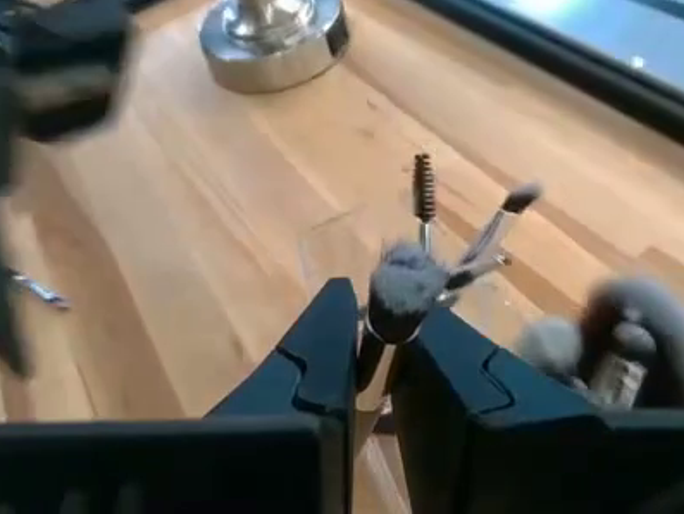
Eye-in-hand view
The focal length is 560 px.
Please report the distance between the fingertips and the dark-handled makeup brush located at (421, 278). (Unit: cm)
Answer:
Estimated at 3.6 centimetres.
